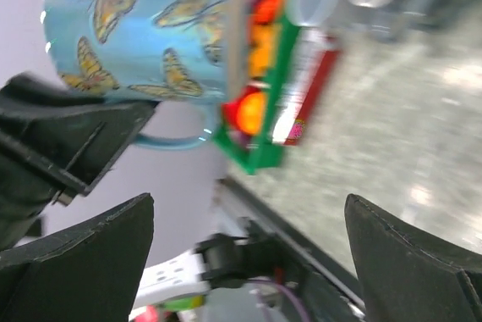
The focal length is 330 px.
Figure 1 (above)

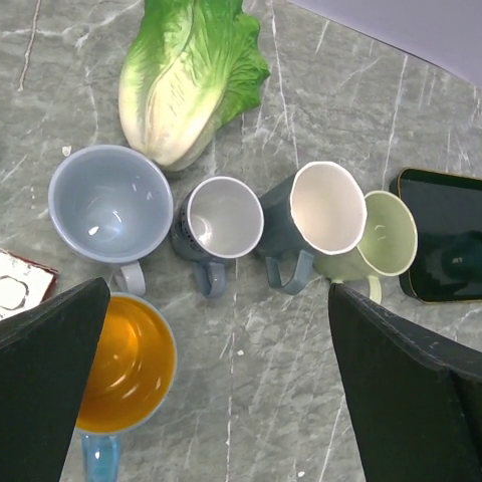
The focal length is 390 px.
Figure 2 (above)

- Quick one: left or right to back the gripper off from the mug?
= right
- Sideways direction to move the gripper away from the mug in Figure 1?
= right
